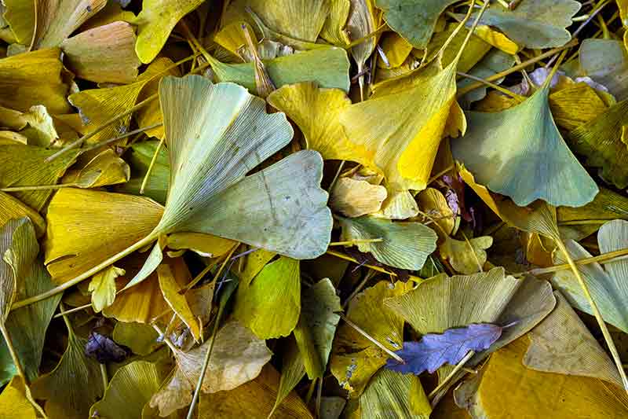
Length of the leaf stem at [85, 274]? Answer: 5.6 cm
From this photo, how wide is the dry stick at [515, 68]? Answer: 0.2 cm
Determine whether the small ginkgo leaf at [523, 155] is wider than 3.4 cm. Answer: yes
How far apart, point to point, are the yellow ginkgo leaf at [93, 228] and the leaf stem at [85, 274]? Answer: 1.6 cm
